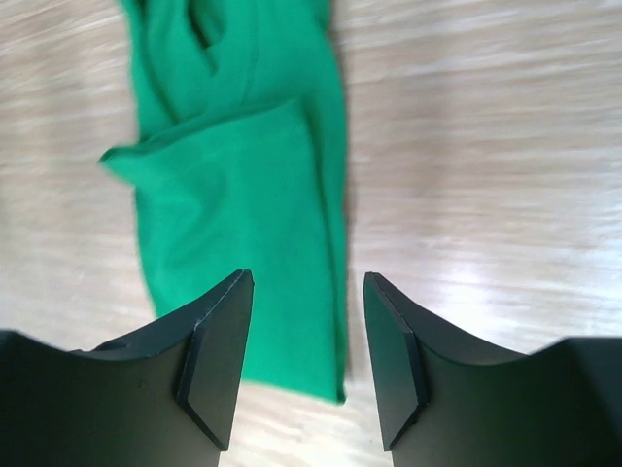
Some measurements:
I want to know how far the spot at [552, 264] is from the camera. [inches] 7.2 inches.
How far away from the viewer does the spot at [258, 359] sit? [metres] 0.264 metres.
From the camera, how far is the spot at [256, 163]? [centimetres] 22.4 centimetres.
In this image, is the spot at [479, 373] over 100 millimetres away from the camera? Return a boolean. False
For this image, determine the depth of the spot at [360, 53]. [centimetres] 19.9 centimetres.
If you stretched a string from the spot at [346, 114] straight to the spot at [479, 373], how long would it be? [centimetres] 18.3 centimetres.
